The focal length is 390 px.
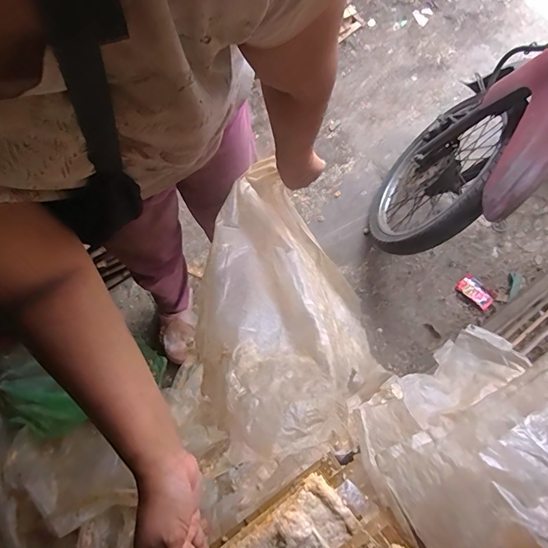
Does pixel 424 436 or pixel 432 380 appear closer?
pixel 424 436

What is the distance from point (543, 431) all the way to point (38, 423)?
1.200m

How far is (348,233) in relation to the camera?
4.601 ft

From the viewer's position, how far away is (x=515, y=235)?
142.9 centimetres

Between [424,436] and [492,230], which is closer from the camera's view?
[424,436]

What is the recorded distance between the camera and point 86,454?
1051 mm

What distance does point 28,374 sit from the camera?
1156 mm

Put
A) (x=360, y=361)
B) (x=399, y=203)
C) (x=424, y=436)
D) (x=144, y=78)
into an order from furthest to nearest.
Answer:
(x=399, y=203)
(x=360, y=361)
(x=424, y=436)
(x=144, y=78)

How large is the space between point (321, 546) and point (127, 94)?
1.278 ft

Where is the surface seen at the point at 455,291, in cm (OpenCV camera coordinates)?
(61.5, 6.0, 132.5)

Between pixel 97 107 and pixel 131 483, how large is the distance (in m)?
0.976

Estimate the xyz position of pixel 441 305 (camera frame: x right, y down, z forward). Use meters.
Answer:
(0.566, 0.107, 1.322)

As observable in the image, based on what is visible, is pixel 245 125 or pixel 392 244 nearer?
pixel 245 125

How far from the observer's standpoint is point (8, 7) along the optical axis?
0.178m

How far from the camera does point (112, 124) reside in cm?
28.8

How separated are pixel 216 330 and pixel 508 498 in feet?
1.270

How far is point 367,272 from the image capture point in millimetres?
1330

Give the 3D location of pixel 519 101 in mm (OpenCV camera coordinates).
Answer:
(608, -429, 973)

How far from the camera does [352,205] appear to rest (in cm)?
143.8

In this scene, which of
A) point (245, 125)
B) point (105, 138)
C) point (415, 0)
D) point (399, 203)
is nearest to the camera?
point (105, 138)

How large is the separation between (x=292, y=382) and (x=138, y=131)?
327mm

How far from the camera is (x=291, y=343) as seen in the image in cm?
53.4

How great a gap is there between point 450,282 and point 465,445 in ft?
3.646
